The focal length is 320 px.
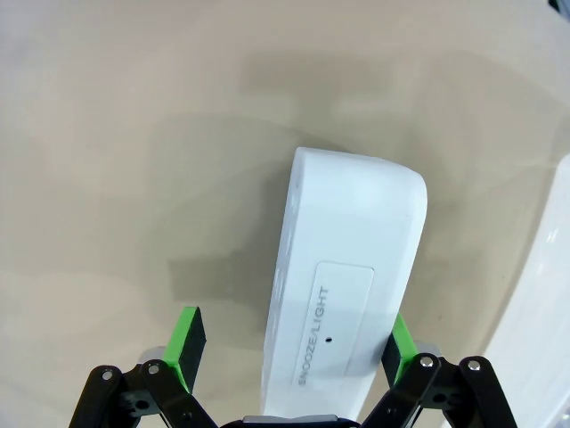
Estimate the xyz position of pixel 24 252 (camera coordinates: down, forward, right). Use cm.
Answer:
(2.2, 17.3, -18.2)

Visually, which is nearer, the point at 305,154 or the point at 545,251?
the point at 305,154

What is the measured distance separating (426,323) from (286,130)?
0.163 m

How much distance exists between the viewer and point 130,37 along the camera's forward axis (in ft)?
0.473

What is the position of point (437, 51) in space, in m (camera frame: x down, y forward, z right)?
(-0.099, 0.158, 0.089)

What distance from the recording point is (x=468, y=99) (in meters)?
0.167

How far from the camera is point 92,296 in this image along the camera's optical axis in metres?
0.186

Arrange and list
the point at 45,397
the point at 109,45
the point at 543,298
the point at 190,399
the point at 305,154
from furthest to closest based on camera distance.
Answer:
the point at 45,397 → the point at 543,298 → the point at 109,45 → the point at 305,154 → the point at 190,399

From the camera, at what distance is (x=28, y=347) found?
0.642 ft

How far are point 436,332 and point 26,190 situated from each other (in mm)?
303

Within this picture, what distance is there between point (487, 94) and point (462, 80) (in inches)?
0.85

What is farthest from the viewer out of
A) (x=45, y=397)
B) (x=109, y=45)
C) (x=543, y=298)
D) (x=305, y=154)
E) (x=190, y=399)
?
(x=45, y=397)

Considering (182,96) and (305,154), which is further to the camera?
(182,96)

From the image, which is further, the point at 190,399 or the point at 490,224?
the point at 490,224

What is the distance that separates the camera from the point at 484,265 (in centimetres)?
20.0

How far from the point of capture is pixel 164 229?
0.580 ft

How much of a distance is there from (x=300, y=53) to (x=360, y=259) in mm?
112

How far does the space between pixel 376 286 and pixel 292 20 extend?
0.453 ft

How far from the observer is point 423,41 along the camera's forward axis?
15.6 cm

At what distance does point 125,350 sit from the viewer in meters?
0.199

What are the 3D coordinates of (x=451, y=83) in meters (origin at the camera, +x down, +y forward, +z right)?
(-0.082, 0.164, 0.099)

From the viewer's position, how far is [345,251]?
0.360 feet

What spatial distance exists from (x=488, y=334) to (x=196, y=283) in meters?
0.230
